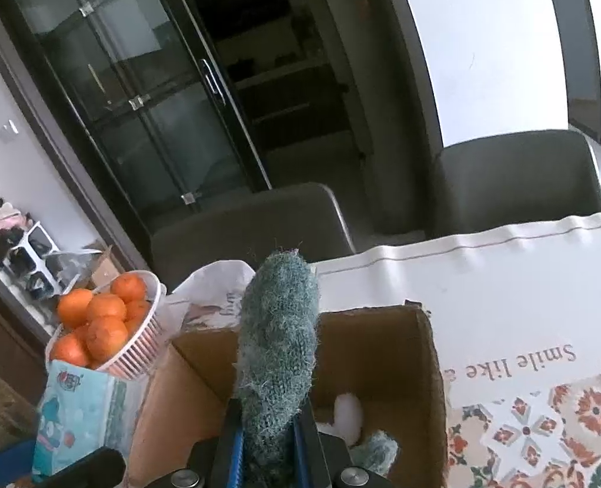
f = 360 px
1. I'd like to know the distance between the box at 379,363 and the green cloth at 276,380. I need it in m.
about 0.228 metres
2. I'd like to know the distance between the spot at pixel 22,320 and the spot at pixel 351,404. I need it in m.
about 1.984 metres
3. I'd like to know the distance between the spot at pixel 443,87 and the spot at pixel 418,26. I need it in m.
about 0.241 metres
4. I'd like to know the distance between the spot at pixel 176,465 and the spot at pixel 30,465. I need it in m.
about 0.178 metres
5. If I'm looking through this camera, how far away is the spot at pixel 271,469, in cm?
about 9.1 centimetres
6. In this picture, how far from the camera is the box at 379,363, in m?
about 0.306 metres
